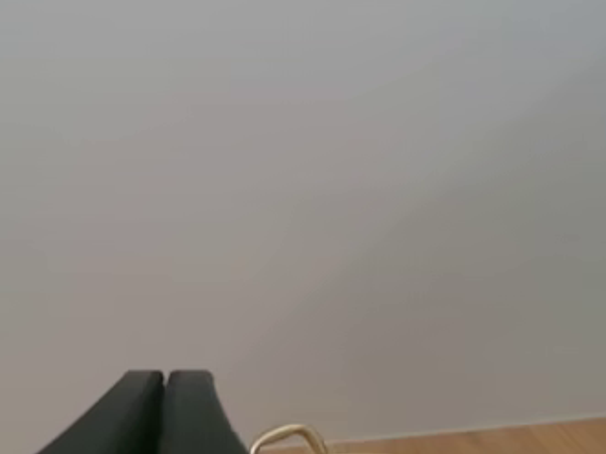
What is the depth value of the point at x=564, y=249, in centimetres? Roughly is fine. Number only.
56

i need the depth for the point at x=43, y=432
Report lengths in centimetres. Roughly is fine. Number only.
55

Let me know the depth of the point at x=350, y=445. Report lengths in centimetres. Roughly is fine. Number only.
59

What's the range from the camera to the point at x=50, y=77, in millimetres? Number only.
457

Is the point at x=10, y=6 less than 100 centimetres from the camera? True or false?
true

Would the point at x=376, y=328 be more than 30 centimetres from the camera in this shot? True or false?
true

